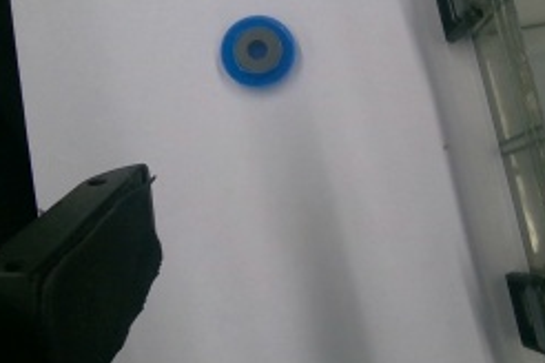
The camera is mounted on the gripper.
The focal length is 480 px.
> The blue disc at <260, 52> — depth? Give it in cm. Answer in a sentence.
The depth of the blue disc at <260, 52> is 18.8 cm.
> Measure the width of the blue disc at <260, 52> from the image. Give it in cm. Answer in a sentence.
The width across the blue disc at <260, 52> works out to 2.8 cm.
